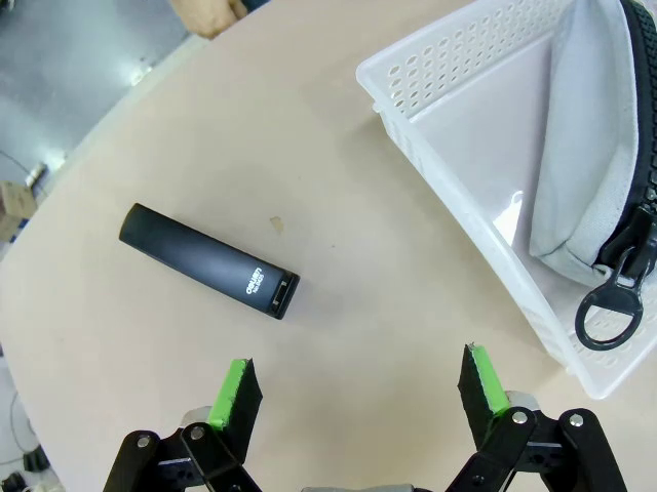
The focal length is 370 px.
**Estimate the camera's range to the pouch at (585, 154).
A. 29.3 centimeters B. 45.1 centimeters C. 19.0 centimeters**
C. 19.0 centimeters

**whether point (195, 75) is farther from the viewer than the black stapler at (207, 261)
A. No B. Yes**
B. Yes

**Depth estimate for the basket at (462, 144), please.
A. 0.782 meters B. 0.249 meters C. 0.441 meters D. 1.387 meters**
B. 0.249 meters

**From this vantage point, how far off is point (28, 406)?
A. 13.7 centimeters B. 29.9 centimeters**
B. 29.9 centimeters

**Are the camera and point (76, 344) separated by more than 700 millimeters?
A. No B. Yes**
A. No

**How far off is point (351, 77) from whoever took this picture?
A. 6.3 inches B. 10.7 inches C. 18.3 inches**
B. 10.7 inches

